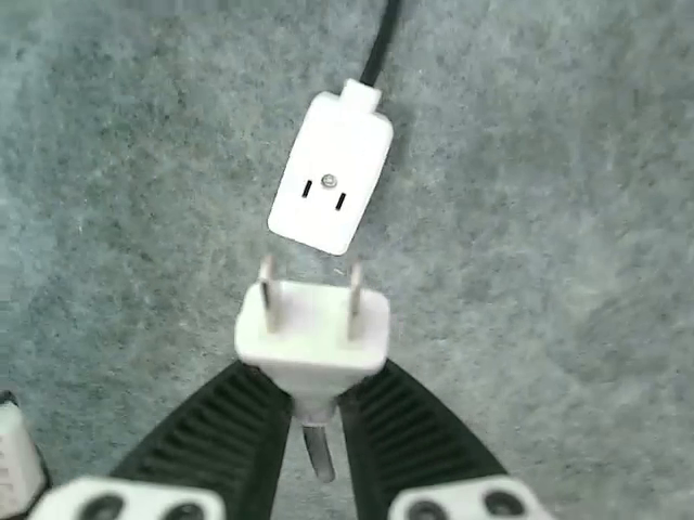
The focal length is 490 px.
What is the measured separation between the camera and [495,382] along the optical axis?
0.721ft

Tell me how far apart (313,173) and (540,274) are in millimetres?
100

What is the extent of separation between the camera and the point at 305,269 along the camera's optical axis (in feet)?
0.646

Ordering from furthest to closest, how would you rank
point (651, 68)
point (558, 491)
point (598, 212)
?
point (558, 491) > point (598, 212) > point (651, 68)

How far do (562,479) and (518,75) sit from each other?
0.640ft

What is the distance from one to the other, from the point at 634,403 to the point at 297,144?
19.1 centimetres

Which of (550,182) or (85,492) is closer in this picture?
(85,492)

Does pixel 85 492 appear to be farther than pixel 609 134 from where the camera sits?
No

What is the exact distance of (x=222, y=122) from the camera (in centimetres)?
17.2

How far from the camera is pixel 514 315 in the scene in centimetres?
20.5

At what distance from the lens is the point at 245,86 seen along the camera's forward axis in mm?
167

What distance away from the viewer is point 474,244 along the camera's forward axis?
191mm

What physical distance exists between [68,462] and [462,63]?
254 millimetres

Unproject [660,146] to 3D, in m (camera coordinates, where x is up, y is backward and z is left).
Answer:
(0.040, -0.174, -0.107)

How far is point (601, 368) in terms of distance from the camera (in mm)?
216

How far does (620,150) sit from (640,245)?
40mm

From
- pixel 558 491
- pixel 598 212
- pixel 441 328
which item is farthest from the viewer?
pixel 558 491

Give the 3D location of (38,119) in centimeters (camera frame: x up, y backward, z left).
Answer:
(5.0, -17.3, 11.3)

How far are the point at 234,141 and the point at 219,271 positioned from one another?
0.053 metres

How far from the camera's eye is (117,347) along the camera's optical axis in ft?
0.700

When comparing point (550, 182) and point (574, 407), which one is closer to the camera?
point (550, 182)

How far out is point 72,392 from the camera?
8.83 inches

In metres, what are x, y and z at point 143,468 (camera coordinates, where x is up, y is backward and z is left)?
(-0.034, -0.080, 0.035)
